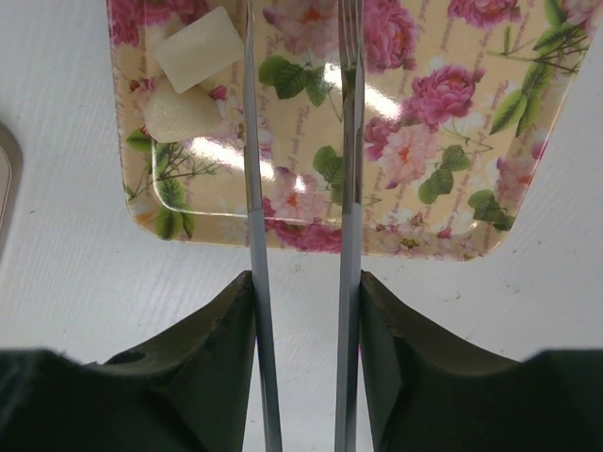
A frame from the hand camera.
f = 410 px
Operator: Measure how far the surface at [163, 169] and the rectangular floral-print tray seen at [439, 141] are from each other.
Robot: ~14.7 cm
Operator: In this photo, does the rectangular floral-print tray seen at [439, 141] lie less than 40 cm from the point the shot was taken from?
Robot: yes
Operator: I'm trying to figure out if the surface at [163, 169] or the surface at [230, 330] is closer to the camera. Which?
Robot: the surface at [230, 330]
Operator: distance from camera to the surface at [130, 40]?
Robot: ~17.8 cm
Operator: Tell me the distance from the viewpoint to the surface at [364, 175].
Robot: ~22.3 cm
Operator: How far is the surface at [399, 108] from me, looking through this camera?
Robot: ~20.6 cm
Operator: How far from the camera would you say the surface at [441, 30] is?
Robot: ~18.9 cm
